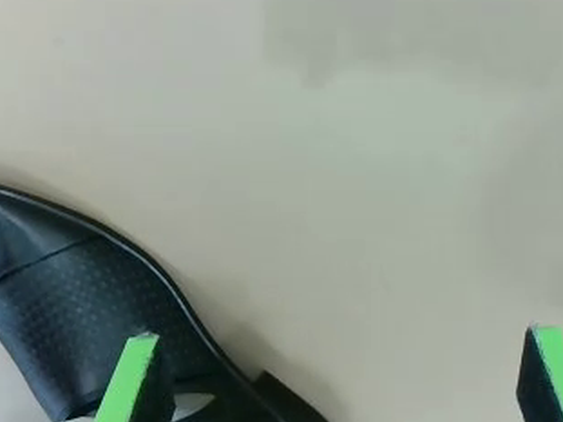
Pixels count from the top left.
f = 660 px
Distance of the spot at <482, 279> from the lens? Looks like 12.1 inches.
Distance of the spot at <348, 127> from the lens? Looks like 11.2 inches.
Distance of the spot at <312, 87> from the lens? Looks like 10.9 inches.
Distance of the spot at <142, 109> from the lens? Looks like 11.7 inches.
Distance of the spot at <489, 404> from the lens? Looks like 13.6 inches.
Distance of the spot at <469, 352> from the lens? Looks like 13.0 inches.
